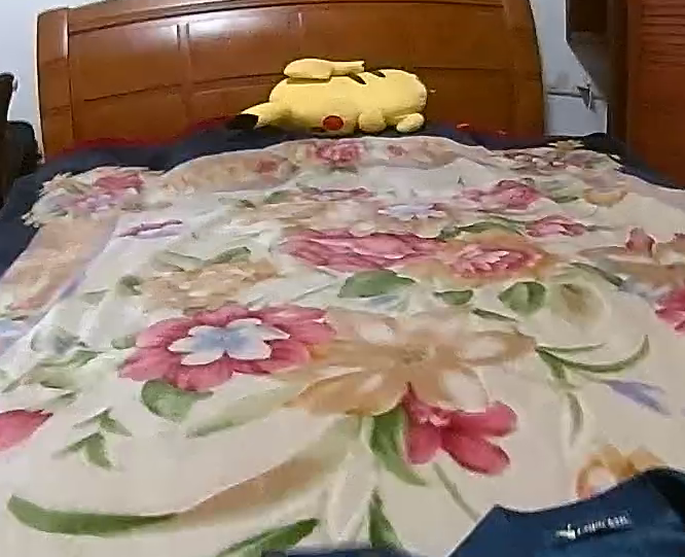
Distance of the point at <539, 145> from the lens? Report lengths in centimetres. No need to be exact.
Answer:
167 cm
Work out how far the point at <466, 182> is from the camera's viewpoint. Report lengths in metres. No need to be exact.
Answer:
1.30 m
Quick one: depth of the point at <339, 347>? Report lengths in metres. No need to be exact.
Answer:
0.59 m
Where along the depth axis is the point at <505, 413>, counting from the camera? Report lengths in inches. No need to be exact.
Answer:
19 in
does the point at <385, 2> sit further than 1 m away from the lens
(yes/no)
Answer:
yes
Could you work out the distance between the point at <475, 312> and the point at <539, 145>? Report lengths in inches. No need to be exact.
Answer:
46 in
